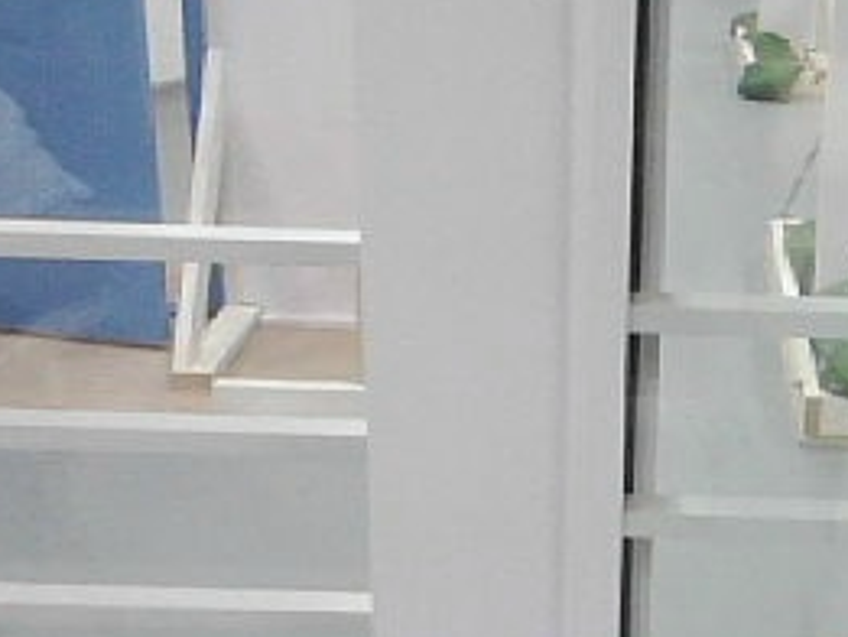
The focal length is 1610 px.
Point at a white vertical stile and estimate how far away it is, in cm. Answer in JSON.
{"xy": [482, 294], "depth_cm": 46.6}
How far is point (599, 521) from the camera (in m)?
0.498
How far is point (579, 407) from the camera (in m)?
0.483
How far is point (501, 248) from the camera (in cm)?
46.1
